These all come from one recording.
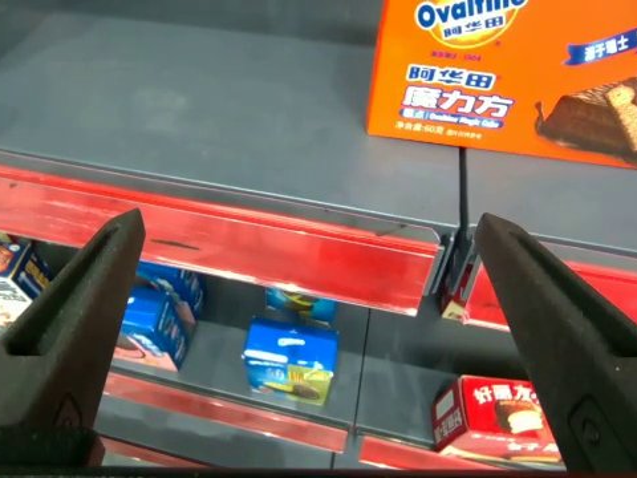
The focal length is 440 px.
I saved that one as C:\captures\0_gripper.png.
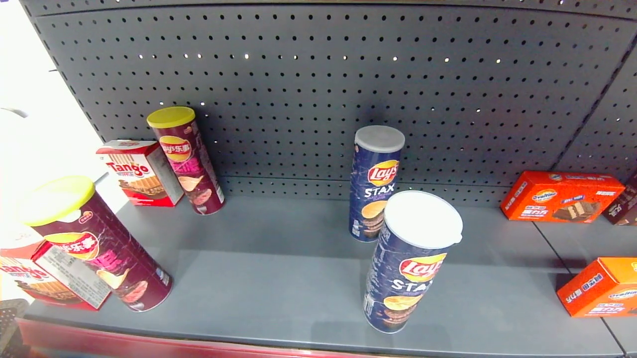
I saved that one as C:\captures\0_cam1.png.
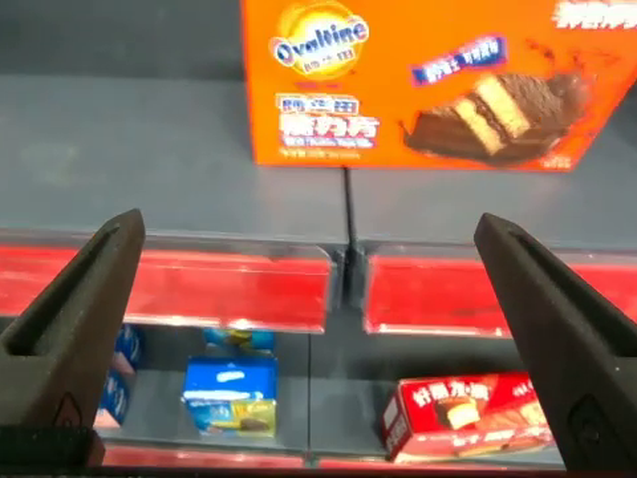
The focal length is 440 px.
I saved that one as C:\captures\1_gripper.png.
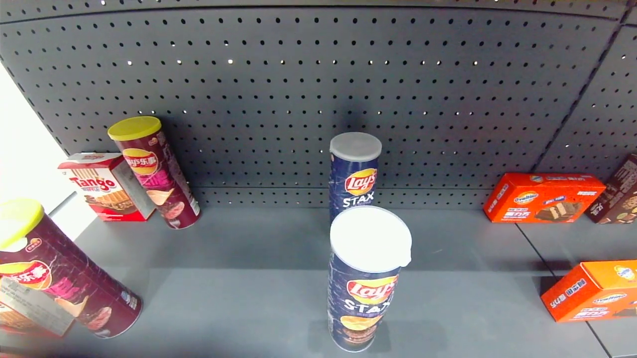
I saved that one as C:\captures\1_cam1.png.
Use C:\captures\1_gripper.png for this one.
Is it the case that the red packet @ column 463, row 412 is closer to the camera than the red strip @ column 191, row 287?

Nope

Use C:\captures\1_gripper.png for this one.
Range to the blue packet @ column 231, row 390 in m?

0.482 m

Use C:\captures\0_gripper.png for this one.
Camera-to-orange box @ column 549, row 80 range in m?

0.215 m

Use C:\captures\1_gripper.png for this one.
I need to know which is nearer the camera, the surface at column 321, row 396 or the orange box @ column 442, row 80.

The orange box @ column 442, row 80

